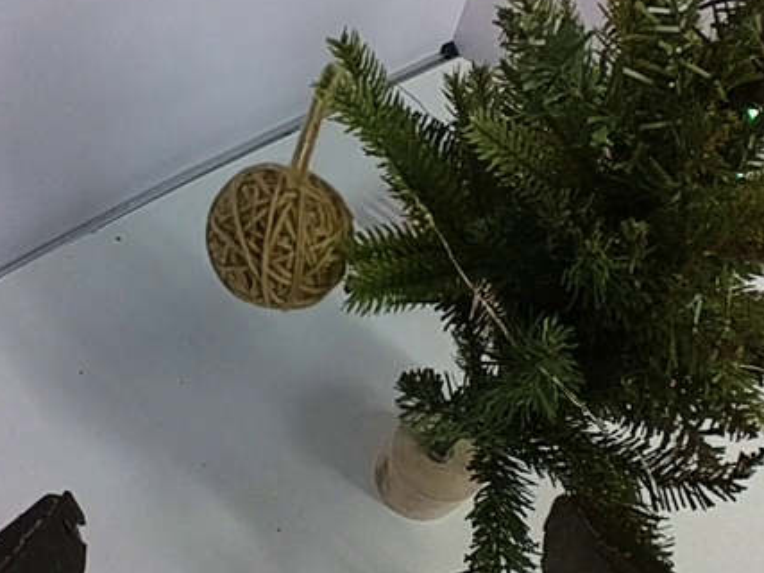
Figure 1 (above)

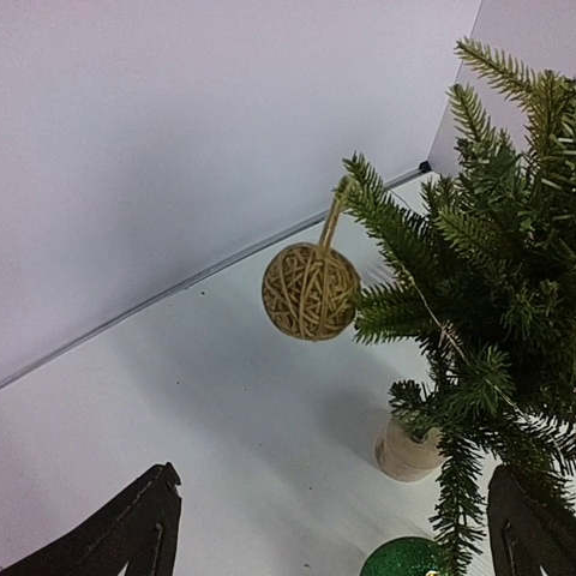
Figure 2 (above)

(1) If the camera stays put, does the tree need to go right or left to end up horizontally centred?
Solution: Left.
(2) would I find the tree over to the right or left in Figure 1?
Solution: Right.
